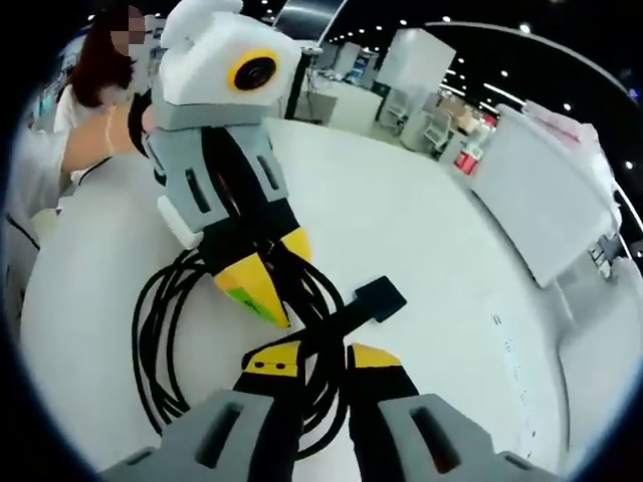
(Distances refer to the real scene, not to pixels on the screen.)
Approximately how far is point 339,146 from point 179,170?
34.3 cm

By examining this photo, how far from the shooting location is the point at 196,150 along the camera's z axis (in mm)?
88

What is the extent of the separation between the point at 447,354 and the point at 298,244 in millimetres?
161

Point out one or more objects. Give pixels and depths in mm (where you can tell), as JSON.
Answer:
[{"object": "cable", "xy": [166, 331]}, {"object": "strap", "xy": [374, 300], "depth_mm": 167}, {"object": "bench", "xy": [431, 241], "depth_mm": 257}]

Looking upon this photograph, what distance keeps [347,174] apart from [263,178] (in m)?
0.205

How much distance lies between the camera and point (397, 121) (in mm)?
3356

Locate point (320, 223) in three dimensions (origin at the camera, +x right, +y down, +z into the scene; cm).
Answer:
(-1.1, -1.8, 21.5)

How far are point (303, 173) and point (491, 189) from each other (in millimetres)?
472

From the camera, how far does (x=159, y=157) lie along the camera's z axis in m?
0.073

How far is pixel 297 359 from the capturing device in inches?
3.27

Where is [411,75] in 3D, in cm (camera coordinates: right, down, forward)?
(154.3, -322.5, 297.9)

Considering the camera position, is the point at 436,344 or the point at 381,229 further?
the point at 381,229

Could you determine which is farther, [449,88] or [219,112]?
[449,88]

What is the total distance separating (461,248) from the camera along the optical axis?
0.898 feet

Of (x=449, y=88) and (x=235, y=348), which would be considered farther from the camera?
(x=449, y=88)

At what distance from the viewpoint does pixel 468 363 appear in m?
0.148

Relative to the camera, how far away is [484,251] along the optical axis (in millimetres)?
296

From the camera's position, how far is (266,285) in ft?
0.339
